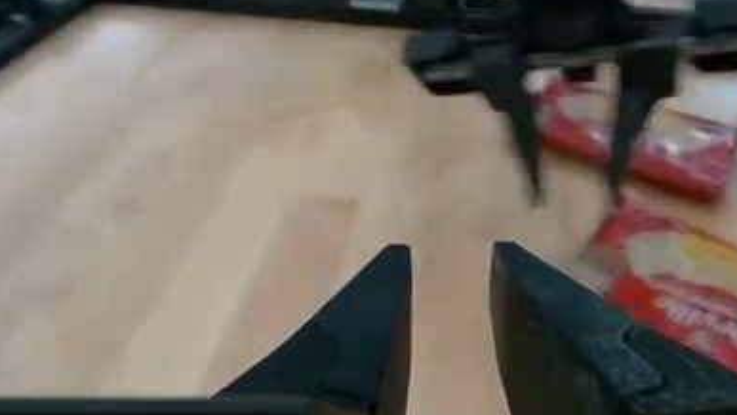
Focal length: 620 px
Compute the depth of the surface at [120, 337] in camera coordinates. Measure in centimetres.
32.3 cm

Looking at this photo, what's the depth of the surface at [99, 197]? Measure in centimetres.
41.1 cm

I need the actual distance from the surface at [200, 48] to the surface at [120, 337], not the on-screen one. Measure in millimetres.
340 mm

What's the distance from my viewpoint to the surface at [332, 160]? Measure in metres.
0.442 m

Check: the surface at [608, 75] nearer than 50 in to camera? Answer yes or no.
Yes

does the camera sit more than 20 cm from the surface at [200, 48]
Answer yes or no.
Yes

